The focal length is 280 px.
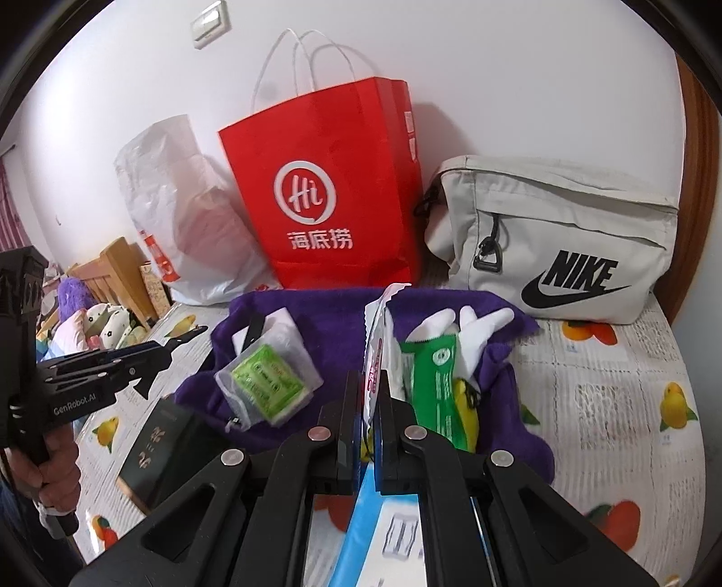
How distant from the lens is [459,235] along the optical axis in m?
0.30

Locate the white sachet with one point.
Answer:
(377,325)

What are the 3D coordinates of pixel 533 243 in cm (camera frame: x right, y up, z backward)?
(17.3, 6.6, -24.7)

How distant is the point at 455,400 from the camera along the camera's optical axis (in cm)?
20.0

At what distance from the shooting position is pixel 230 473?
57 mm

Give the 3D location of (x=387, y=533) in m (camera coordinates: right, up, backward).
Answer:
(0.012, -0.133, -0.124)

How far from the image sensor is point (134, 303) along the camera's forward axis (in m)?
0.74

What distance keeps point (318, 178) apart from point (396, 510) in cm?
32.0

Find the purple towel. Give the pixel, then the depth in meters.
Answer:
(334,316), 0.356 meters

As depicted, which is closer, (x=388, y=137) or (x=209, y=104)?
(x=388, y=137)

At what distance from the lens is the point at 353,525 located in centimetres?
13.2

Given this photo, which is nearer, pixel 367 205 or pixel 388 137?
pixel 388 137

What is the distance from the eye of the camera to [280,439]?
24.1cm

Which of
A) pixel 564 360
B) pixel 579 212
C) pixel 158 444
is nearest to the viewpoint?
pixel 158 444

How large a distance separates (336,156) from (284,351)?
22.0 cm

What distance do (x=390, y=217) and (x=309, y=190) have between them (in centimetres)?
10.2

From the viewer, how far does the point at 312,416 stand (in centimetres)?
25.8

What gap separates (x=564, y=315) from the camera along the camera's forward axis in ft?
0.89

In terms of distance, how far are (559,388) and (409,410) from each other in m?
0.23
